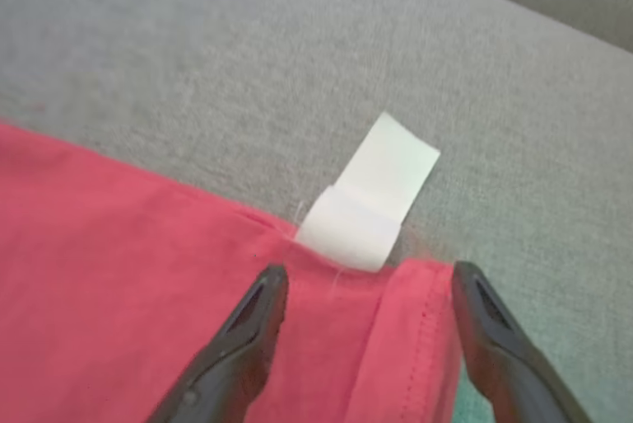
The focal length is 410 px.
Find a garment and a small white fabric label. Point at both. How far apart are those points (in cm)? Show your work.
Garment: at (44, 270), depth ≈ 10.2 cm
Small white fabric label: at (351, 223), depth ≈ 12.0 cm
Offset across the image ≈ 7.9 cm
Depth offset = 12.0 − 10.2 = 1.8 cm
Distance = √(offset across the image² + depth offset²) = √(7.9² + 1.8²) = 8.1 cm
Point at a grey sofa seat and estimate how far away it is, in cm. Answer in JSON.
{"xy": [202, 42], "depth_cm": 14.5}
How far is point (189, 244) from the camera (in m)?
0.113
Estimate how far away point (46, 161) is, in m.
0.114
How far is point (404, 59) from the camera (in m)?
0.166
